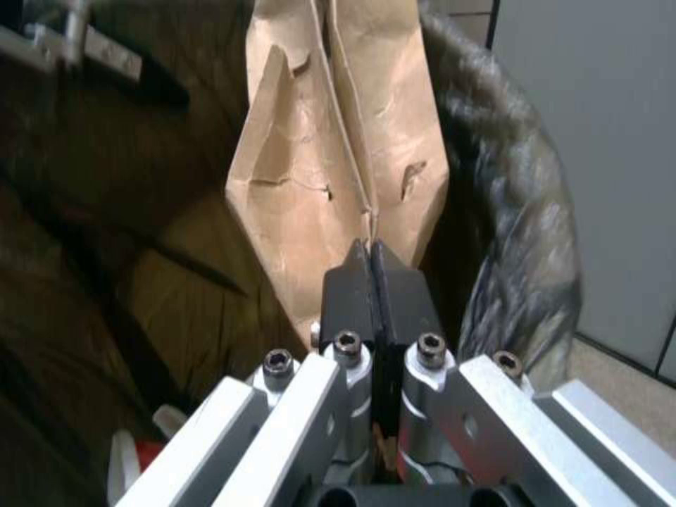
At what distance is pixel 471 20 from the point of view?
104.2 cm

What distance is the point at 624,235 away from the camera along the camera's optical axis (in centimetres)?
83.1

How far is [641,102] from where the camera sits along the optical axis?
0.777 meters

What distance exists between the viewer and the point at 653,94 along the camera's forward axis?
2.498 feet

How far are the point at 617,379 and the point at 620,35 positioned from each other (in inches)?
24.25

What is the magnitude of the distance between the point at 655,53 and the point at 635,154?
16.1cm

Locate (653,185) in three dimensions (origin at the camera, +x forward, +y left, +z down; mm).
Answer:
(781, -720, -119)

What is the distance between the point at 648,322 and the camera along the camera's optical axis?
81.9 cm

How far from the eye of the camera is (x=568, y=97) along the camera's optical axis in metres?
0.881

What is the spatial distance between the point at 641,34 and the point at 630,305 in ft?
1.535

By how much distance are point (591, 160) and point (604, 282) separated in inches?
9.22

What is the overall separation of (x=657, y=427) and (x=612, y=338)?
0.192 meters

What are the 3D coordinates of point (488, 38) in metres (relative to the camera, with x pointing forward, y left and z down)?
(1.011, -0.447, -0.477)

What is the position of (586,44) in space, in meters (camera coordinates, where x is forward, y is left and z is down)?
(0.839, -0.611, -0.387)

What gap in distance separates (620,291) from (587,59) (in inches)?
17.20

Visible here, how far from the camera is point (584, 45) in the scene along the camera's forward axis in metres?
0.843

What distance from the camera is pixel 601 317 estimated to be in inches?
35.02

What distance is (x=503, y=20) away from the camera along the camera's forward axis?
0.978 metres
